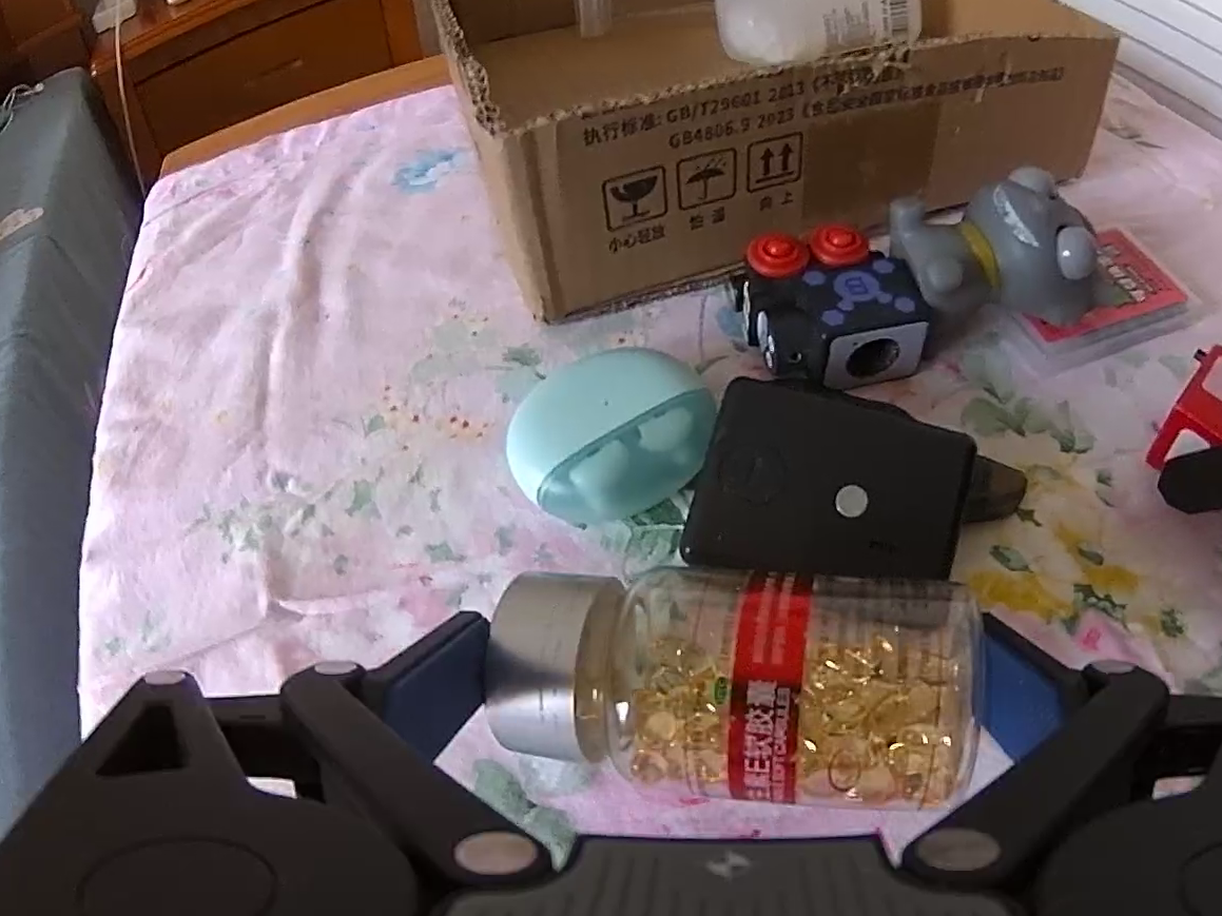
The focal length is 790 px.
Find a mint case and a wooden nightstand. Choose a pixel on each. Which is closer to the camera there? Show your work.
Mint case: pixel (611, 435), depth ≈ 20.3 cm
Wooden nightstand: pixel (263, 35), depth ≈ 82.0 cm
Comparison: 20.3 < 82.0
Closer to the camera: mint case
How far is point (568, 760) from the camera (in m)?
0.13
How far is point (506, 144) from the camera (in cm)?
19.8
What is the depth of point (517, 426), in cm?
20.8
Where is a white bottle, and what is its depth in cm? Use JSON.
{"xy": [821, 14], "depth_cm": 31.6}
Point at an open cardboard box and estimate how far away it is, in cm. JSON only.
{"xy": [842, 172], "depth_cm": 25.8}
